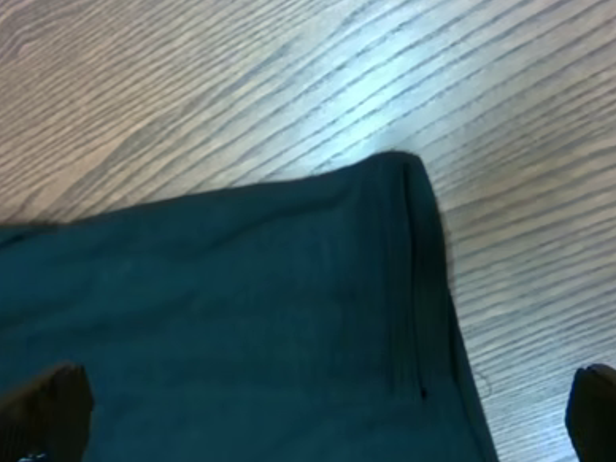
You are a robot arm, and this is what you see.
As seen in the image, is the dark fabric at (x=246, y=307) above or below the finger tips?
Above
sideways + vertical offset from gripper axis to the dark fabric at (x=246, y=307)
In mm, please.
Left 52 mm; down 120 mm
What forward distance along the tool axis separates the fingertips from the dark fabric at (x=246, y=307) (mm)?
Approx. 189 mm
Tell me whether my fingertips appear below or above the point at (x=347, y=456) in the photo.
Above
